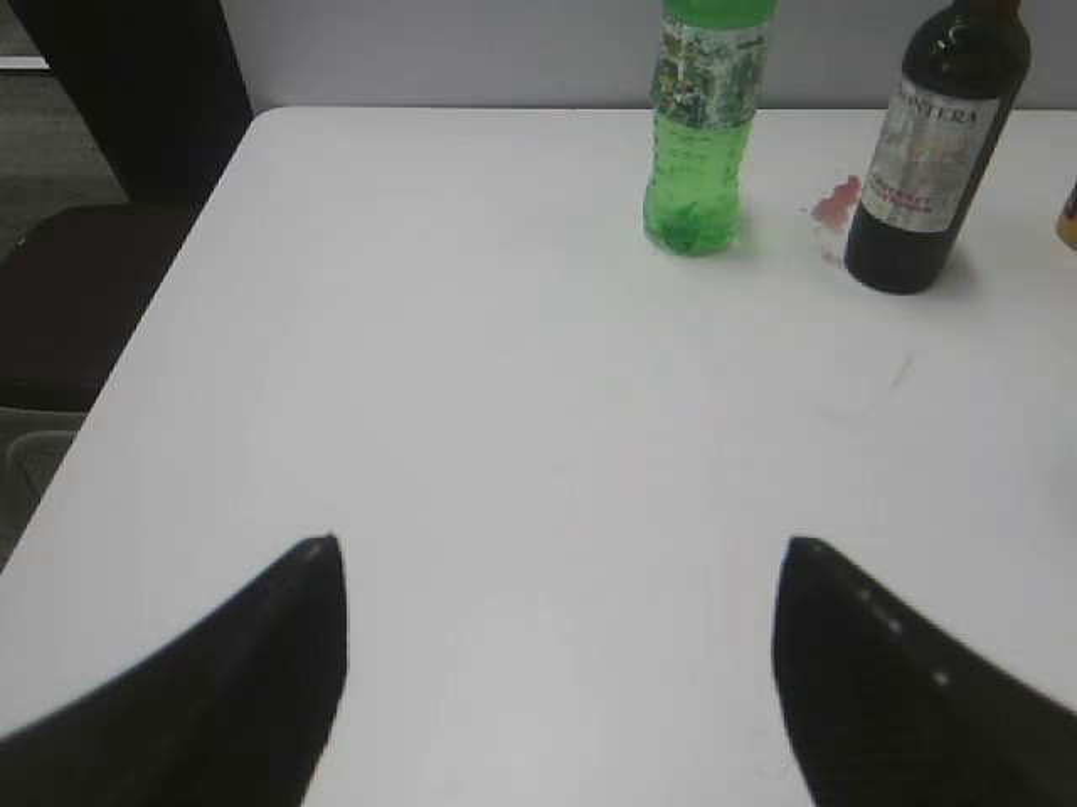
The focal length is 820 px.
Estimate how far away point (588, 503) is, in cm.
40.1
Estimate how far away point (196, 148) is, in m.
1.02
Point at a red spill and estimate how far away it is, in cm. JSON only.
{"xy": [832, 210], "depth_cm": 54.5}
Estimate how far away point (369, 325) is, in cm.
49.4
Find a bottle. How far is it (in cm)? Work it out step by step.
Pixel: (970, 54)
Edges: (886, 118), (988, 162)
Size in pixels = sqrt((988 - 886)^2 + (162 - 118)^2) = 111 px
Real size: about 5.6 cm
Depth = focal length * real size / size in pixels = 820 * 5.6 / 111 = 41.4 cm
